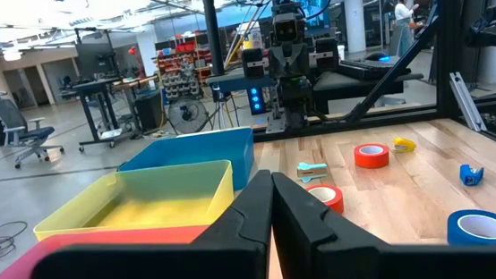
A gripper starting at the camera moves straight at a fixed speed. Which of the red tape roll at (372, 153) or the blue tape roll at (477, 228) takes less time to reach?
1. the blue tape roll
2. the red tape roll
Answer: 1. the blue tape roll
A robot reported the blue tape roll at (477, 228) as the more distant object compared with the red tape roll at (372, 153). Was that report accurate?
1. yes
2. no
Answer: 2. no
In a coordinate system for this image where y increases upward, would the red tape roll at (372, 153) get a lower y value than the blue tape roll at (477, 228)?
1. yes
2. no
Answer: 2. no
